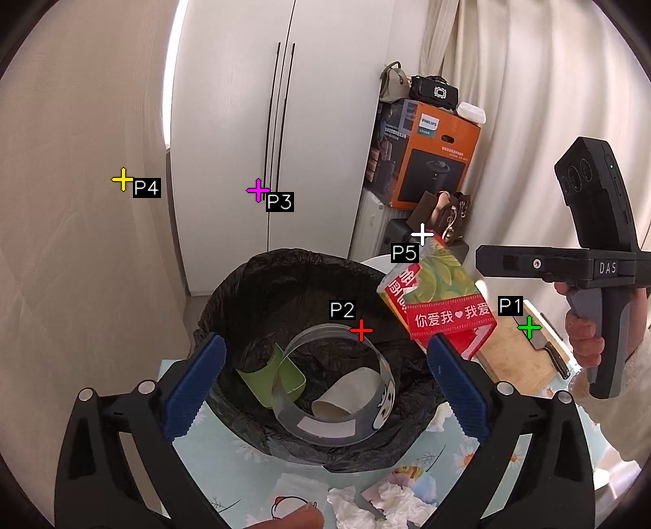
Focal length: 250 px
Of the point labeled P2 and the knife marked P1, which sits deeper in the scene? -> The knife marked P1.
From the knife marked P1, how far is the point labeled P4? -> 118.8 centimeters.
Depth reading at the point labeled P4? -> 51.0 centimeters.
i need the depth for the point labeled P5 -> 107.2 centimeters.
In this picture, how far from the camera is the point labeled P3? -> 117.5 centimeters.
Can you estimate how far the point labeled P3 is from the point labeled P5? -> 81.3 centimeters.
